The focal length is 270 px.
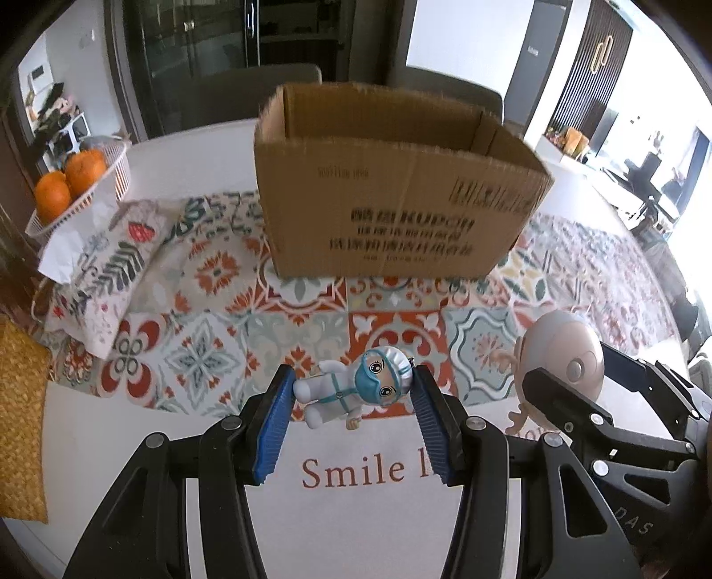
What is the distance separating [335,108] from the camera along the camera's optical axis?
23.8 cm

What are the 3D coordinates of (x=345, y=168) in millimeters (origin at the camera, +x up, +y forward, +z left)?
(87, 163, 5)

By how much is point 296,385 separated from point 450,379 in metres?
0.170

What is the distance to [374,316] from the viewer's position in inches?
10.17

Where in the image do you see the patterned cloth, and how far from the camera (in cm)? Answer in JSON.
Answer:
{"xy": [311, 320], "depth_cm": 25.1}

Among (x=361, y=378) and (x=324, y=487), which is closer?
(x=361, y=378)

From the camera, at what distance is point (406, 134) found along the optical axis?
27.0 cm

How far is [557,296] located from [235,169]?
0.515m

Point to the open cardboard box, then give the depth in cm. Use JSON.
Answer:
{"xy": [391, 195], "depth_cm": 18.5}

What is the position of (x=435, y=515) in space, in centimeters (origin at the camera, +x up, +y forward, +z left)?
(-17.6, 16.8, -6.8)

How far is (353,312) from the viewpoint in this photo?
0.259 meters

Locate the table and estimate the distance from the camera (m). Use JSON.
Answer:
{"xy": [356, 512], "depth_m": 0.169}

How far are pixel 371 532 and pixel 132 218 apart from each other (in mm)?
393

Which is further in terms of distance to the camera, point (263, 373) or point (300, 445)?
point (263, 373)

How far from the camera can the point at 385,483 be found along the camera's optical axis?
18.3 cm

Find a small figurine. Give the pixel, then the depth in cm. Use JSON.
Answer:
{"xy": [356, 387], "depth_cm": 10.5}

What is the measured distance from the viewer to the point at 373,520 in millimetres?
166

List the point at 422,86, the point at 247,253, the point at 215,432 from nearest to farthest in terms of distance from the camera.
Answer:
the point at 215,432
the point at 247,253
the point at 422,86

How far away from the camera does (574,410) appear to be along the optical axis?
81mm

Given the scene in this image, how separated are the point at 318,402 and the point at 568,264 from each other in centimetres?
43.4

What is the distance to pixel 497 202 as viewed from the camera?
0.188m
